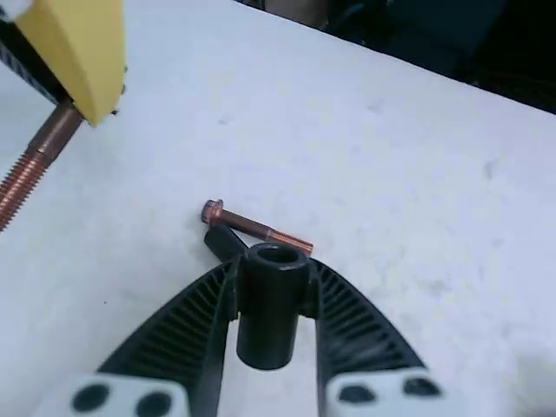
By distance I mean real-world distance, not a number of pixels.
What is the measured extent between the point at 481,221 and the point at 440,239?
0.134 ft

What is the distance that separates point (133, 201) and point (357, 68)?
282mm

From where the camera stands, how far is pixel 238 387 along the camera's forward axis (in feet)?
0.67

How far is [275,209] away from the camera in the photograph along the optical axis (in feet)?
0.92

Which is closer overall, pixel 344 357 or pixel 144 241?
pixel 344 357

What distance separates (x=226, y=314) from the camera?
0.372 feet

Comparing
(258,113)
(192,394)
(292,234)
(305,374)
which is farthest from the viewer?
(258,113)

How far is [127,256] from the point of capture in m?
0.24

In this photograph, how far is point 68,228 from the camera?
25.3 cm

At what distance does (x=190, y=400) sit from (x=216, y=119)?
29.9 centimetres

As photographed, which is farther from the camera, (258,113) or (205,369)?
(258,113)

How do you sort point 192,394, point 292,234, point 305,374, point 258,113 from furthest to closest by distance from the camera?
point 258,113 > point 292,234 > point 305,374 > point 192,394

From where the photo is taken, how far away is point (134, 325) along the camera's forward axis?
8.55 inches

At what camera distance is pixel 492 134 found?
1.220ft

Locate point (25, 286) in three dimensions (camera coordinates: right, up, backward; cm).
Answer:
(-14.9, -4.4, -22.5)

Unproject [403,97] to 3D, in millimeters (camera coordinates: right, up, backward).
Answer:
(119, 113, -398)

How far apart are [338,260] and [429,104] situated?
0.22m

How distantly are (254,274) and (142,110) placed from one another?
0.27 m

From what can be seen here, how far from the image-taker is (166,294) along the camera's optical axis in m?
0.23

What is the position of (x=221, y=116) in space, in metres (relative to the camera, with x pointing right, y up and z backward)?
(-0.058, 0.082, -0.351)

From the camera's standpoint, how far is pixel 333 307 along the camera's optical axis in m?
0.11

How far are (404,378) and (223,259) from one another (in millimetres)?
170

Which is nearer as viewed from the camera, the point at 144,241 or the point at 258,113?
the point at 144,241
